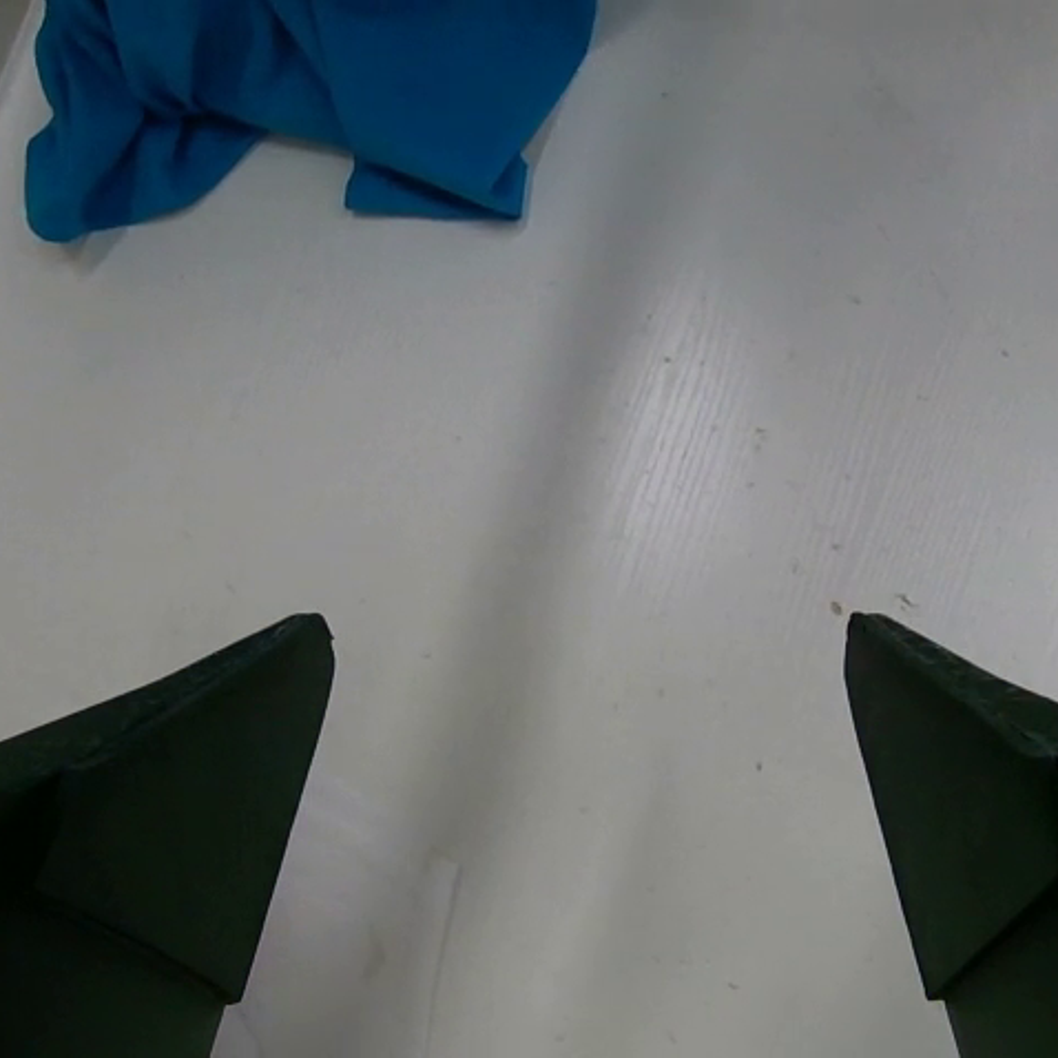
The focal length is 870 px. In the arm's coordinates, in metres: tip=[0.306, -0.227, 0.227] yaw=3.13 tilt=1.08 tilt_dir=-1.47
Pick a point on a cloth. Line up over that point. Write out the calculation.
Cloth: pixel (434, 85)
Going straight down, the gripper lands at: (703, 668)
Gap right in the picture ≈ -0.107 m
Gap up in the picture ≈ 0.251 m
Picture right, in the arm's axes = (cos(yaw), sin(yaw)) = (cos(3.13), sin(3.13)) = (-1.000, 0.012)
Picture up, in the arm's axes = (-sin(yaw), cos(yaw)) = (-0.012, -1.000)
Move = gap right × picture right + gap up × picture up = -0.107 × (-1.000, 0.012) + 0.251 × (-0.012, -1.000) = (0.104, -0.252) m
New position = tip + move = (0.306, -0.227) + (0.104, -0.252) = (0.410, -0.479) m
Length of the move = √(0.104² + (-0.252)²) = 0.273 m
Lined up already (within 0.02 m)? 0.273 ≥ 0.02, so no
